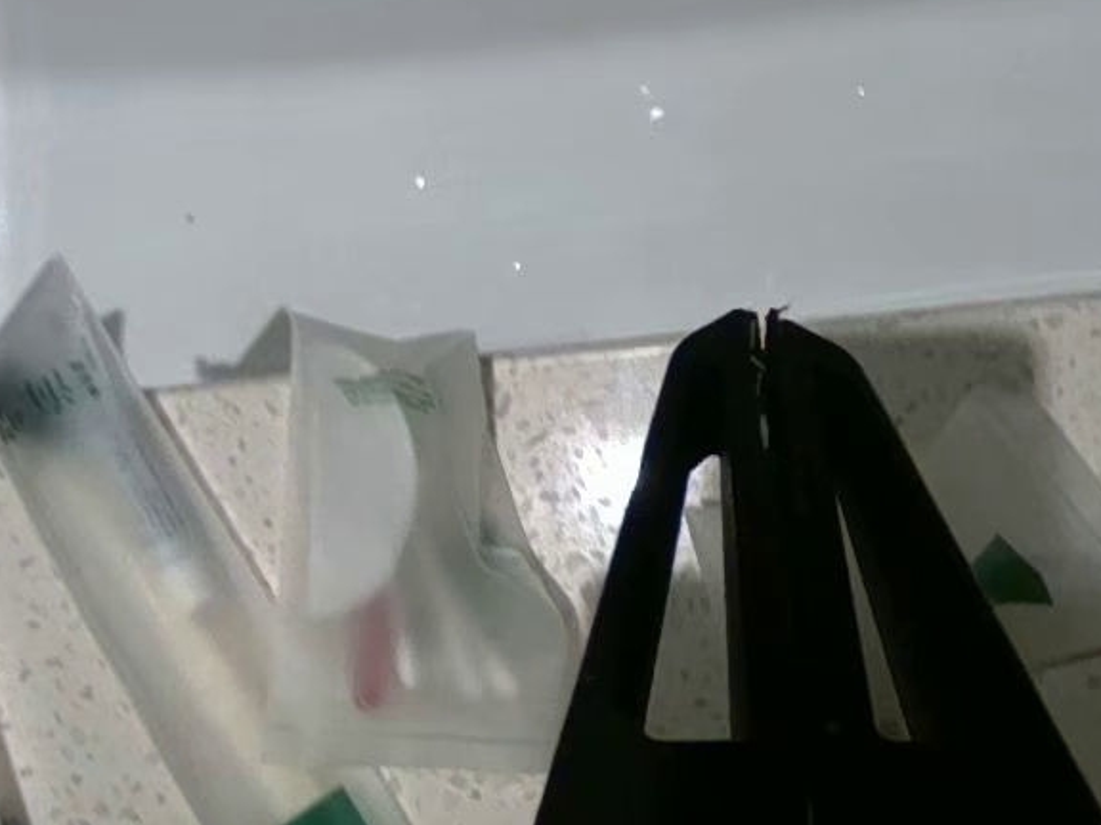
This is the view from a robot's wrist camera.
Q: Determine the physical width of the small pouch. Answer in inches.
A: 2.2
Q: What's your best estimate of how long the small pouch is, in inches?
A: 3.7
Q: Along the viewing direction, how far away is the small pouch, in inches?
A: 10.3
